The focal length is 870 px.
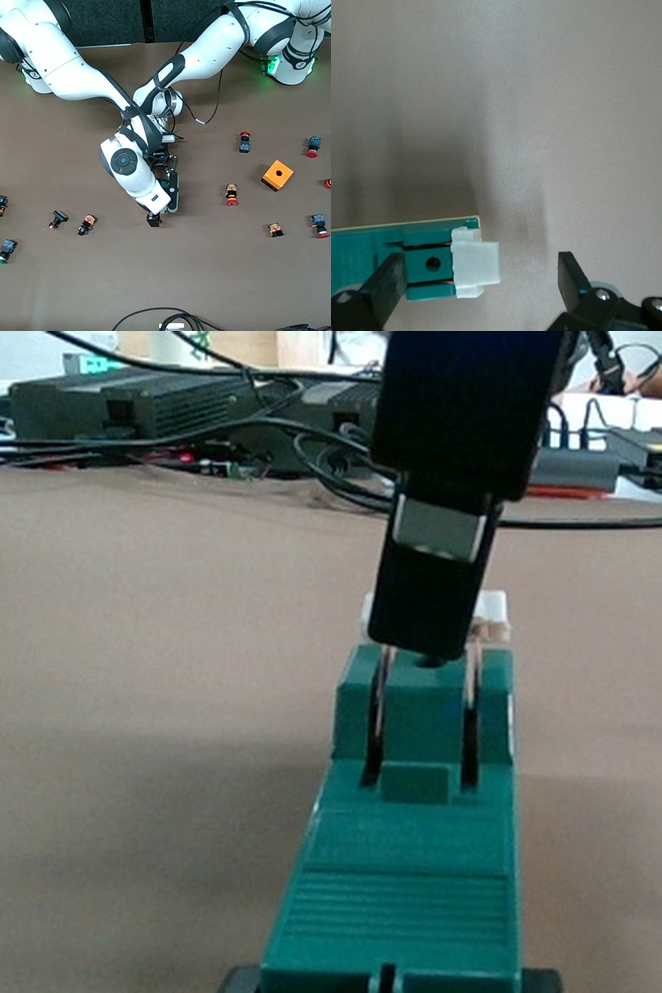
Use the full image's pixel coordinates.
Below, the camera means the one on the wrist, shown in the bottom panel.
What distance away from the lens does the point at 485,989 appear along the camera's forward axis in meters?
0.133

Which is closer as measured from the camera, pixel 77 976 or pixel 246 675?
pixel 77 976

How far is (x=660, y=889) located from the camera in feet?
0.646

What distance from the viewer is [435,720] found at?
0.194 m

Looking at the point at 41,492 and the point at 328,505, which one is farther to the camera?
the point at 41,492

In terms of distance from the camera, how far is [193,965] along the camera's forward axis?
0.183 m

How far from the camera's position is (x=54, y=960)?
18.7 centimetres

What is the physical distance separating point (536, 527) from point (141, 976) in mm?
412

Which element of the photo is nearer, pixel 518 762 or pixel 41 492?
pixel 518 762

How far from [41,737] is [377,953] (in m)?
0.177

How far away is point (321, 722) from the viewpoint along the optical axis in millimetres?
290

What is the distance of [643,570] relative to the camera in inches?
17.48

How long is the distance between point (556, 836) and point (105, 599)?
0.258 metres

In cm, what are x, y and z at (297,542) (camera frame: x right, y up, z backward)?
(-1.7, 6.7, -49.9)

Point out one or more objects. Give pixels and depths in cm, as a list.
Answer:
- load switch [402,900]: 15.2 cm
- lever [431,588]: 18.3 cm

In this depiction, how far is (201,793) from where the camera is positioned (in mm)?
249

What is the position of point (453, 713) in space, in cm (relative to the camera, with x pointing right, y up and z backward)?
(2.8, -1.2, -19.3)

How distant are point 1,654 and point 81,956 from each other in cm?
19.0
